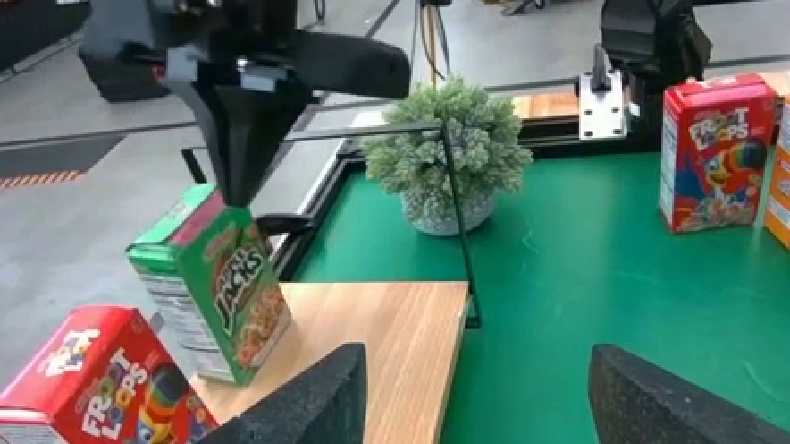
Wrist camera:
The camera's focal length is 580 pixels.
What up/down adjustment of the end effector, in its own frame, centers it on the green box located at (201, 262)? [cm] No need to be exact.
It's 6 cm down.

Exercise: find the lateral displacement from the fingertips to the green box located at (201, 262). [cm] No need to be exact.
15 cm to the left, more or less.

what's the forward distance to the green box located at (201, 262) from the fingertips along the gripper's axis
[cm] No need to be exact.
Approx. 24 cm.

